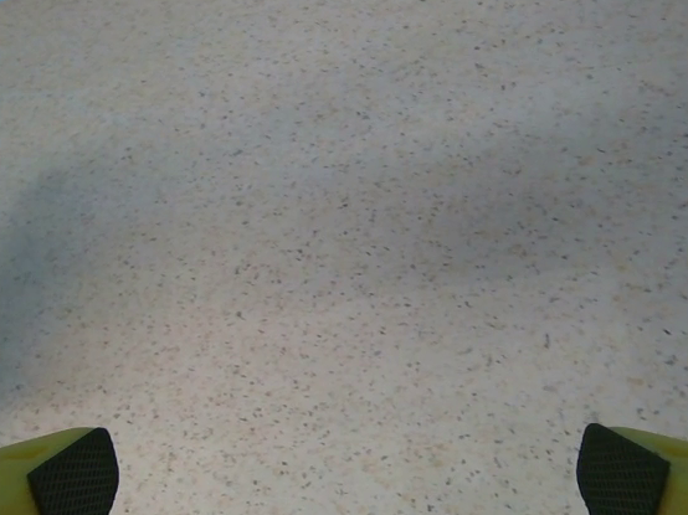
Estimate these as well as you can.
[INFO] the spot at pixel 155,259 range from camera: 0.363 metres
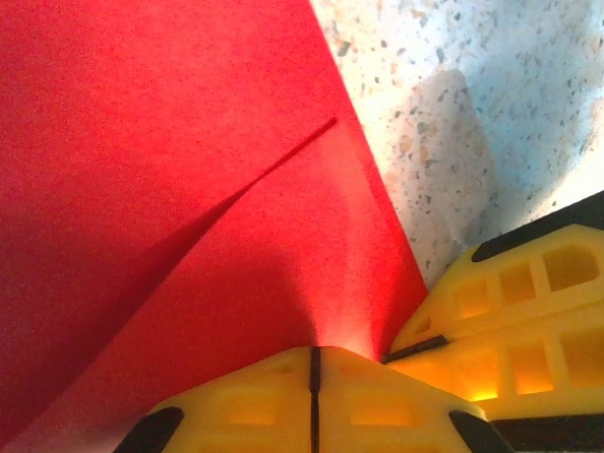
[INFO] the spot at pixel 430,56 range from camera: 0.084 metres
